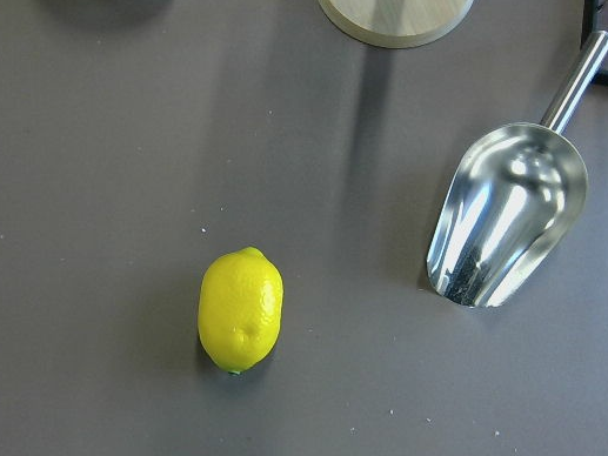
(1) depth of pixel (366, 404)
a) 663mm
b) 420mm
c) 1047mm
d) 1654mm
Solution: b
(2) I want to know how far pixel (67, 225) is from the camera.
a) 445mm
b) 794mm
Solution: a
(3) What depth would a depth sensor at the camera report for pixel (37, 14)?
a) 980mm
b) 491mm
c) 1959mm
Solution: b
(4) Now find how far pixel (94, 136) is from pixel (37, 14).
a) 135mm
b) 72mm
c) 21mm
d) 39mm
Solution: a
